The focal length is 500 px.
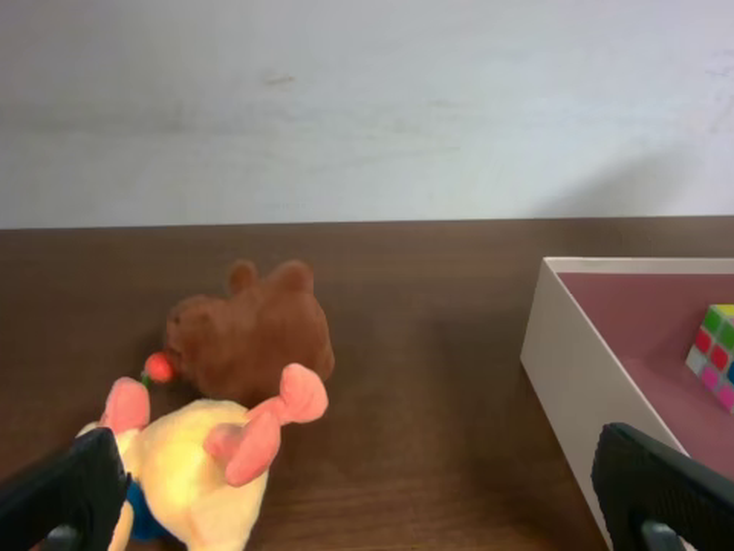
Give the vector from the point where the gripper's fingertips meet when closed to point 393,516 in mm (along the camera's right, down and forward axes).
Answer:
(16, 100, 180)

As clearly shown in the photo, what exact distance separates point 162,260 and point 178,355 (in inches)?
8.60

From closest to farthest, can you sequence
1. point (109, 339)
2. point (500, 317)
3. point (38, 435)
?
point (38, 435)
point (109, 339)
point (500, 317)

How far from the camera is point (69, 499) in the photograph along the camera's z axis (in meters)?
0.08

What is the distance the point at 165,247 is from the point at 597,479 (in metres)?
0.54

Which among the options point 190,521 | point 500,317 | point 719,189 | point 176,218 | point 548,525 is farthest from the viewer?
point 719,189

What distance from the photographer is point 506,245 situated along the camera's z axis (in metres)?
0.58

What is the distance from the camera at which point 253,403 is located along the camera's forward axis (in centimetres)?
32.3

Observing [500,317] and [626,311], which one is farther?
[500,317]

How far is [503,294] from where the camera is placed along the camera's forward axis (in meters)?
0.48

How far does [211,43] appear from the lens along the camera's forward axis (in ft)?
1.69

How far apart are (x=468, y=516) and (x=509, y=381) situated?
4.87 inches

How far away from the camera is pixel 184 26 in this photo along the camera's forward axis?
50.7 centimetres

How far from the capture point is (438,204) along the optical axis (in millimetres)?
632

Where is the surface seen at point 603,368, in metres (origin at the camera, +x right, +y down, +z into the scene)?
(0.126, 0.049, 0.264)

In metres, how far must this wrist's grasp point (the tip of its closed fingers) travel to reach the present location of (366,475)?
0.22

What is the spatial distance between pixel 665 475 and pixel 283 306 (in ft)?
0.90

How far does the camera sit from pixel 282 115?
56.0cm

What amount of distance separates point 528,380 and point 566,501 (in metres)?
0.10

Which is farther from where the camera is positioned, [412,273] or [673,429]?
[412,273]

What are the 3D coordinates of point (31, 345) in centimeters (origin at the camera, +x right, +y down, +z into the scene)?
(-27.3, 5.7, 39.9)

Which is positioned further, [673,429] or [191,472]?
[673,429]

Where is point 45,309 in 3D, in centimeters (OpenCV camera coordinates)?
(-29.1, 3.1, 44.3)

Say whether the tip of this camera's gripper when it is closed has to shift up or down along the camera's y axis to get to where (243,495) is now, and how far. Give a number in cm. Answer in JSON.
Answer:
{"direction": "down", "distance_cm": 7.1}

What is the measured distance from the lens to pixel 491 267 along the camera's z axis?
1.754 feet

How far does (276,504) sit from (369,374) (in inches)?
4.95

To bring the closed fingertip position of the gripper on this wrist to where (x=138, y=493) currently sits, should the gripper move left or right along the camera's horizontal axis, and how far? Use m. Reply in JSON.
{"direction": "left", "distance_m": 0.110}
